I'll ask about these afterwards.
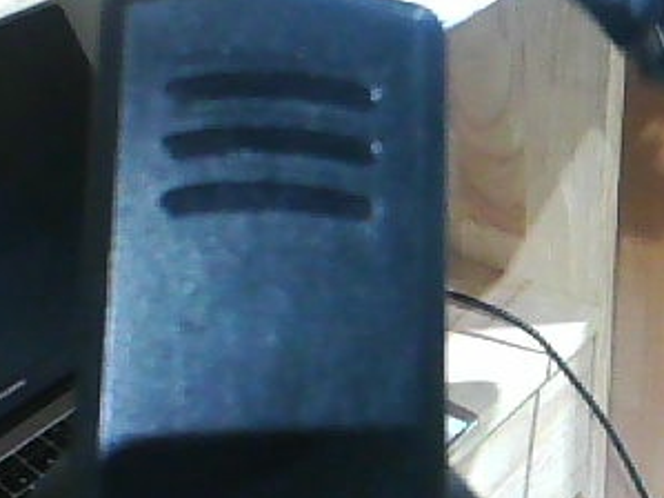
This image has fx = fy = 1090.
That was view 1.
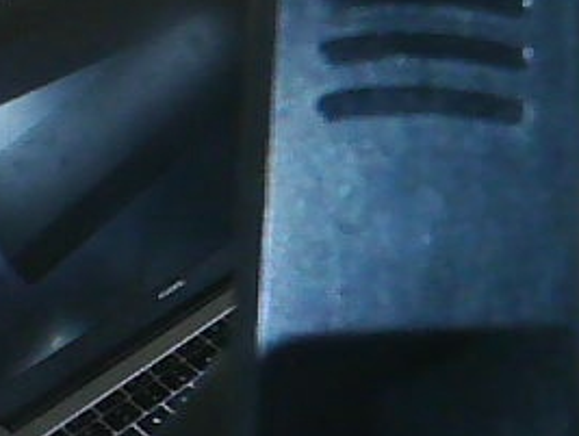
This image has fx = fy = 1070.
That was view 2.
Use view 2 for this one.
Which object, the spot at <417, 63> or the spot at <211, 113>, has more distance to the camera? the spot at <211, 113>
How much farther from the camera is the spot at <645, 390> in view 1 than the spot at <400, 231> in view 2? 71.2cm
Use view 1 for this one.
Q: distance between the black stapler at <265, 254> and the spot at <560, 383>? about 68.5cm
